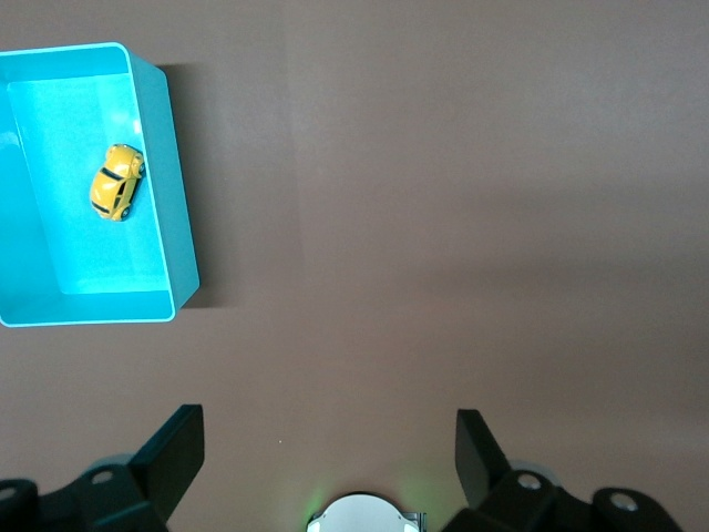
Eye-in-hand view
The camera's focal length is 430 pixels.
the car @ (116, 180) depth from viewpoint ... 557 millimetres
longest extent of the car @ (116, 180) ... 104 millimetres
